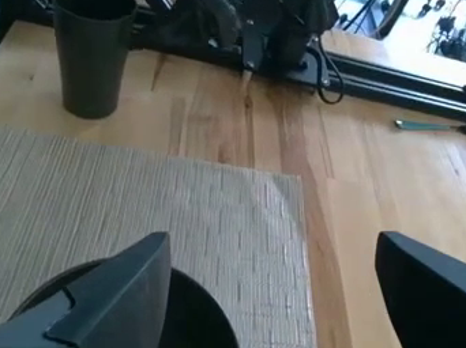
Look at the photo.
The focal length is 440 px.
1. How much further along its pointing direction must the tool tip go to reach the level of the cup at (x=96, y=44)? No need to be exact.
I'd say 35 centimetres.
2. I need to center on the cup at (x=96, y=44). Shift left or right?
My answer: left.
